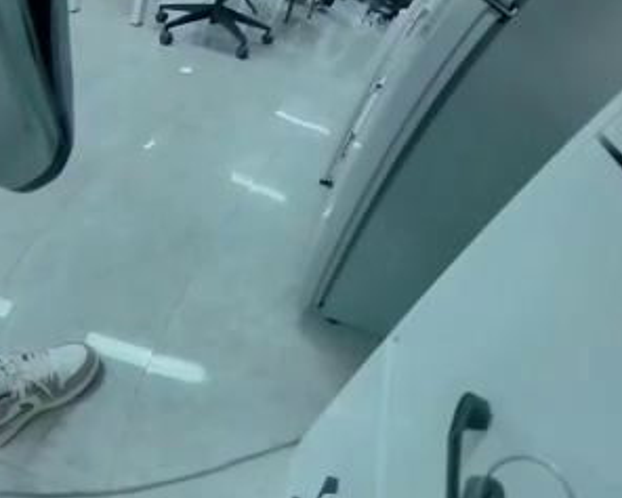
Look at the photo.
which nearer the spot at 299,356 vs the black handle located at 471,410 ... The black handle located at 471,410
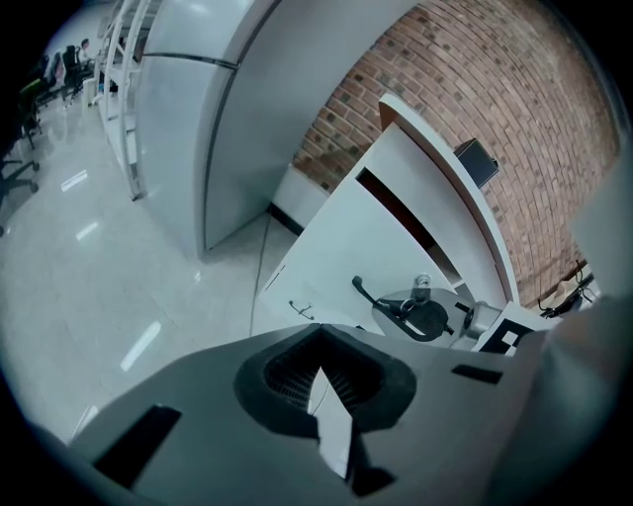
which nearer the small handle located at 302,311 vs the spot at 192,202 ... The spot at 192,202
